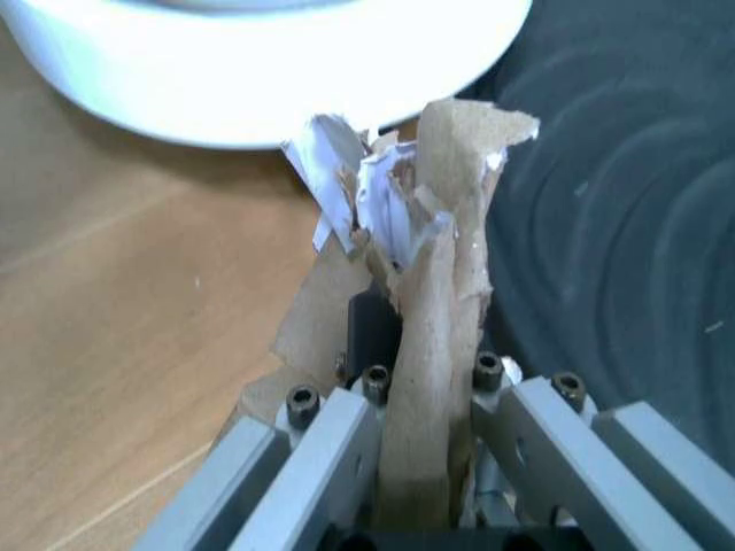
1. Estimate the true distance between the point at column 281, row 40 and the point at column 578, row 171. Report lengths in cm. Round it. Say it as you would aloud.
seventeen centimetres
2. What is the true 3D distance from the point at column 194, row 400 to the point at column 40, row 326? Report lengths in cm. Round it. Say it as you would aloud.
eleven centimetres
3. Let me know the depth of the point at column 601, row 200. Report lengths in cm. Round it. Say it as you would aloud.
twenty-one centimetres
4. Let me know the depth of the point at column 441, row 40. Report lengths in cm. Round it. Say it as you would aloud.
twenty centimetres
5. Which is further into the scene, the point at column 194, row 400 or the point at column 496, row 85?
the point at column 496, row 85
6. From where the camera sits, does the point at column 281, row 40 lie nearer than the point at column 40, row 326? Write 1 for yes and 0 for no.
1
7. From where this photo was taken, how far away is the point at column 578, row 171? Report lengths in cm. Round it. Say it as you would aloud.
twenty-one centimetres
